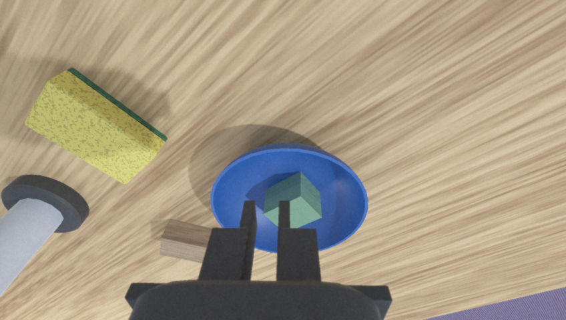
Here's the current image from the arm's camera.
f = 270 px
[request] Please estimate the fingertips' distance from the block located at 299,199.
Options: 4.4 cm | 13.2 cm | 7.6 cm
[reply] 13.2 cm
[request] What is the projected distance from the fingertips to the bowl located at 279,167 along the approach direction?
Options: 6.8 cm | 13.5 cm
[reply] 13.5 cm
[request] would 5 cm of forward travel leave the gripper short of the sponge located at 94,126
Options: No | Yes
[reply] Yes
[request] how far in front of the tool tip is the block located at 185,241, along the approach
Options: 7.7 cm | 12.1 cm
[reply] 12.1 cm
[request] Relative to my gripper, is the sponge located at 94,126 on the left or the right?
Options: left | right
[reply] left
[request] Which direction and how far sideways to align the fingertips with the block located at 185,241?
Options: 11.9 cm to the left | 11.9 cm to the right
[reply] 11.9 cm to the left
